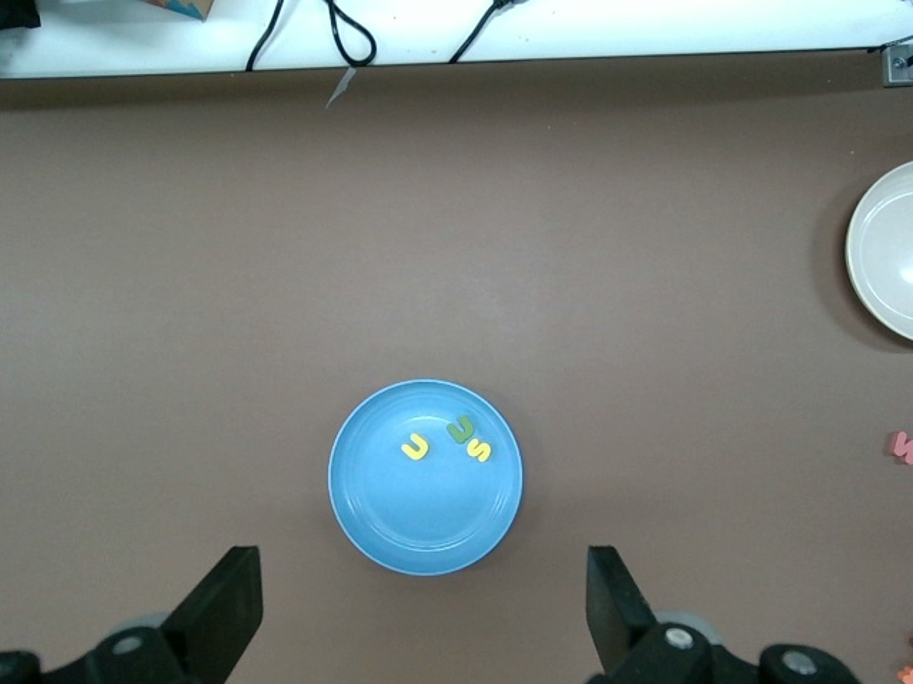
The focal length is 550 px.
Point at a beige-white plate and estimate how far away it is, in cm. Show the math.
Position in the image: (878, 272)
Edge pixels: (878, 178), (878, 321)
Span in the image = 321 − 178 = 143 px
Physical span ≈ 15.0 cm
Depth = focal length × physical span / span in the image = 550 × 15.0 / 143 = 57.7 cm
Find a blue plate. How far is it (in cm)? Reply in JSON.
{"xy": [421, 520], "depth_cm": 57.4}
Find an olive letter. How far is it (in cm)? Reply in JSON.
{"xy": [460, 429], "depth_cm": 57.9}
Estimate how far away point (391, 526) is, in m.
0.574
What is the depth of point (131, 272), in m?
0.606
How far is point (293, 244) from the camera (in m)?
0.604
